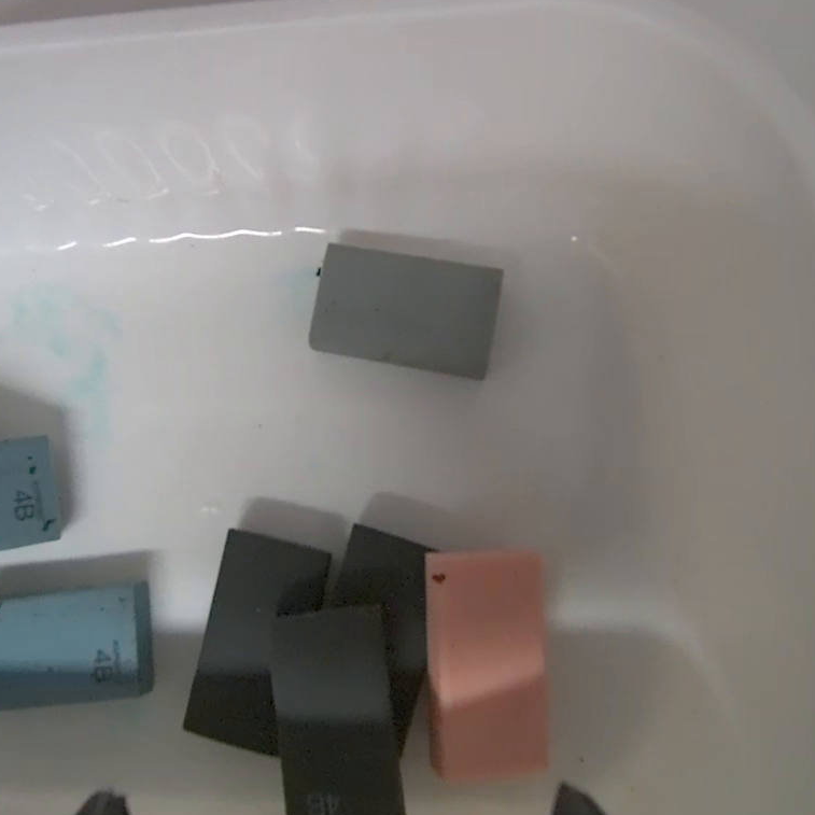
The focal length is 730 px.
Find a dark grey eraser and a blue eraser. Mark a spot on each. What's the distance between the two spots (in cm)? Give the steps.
Dark grey eraser: pixel (340, 754), depth ≈ 15.8 cm
Blue eraser: pixel (53, 650), depth ≈ 17.4 cm
Difference in the image plane ≈ 7.1 cm
Depth difference = 17.4 − 15.8 = 1.6 cm
Distance = √(difference in the image plane² + depth difference²) = √(7.1² + 1.6²) = 7.3 cm
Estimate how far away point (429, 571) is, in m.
0.165
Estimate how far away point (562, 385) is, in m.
0.180
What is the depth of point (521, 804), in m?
0.170
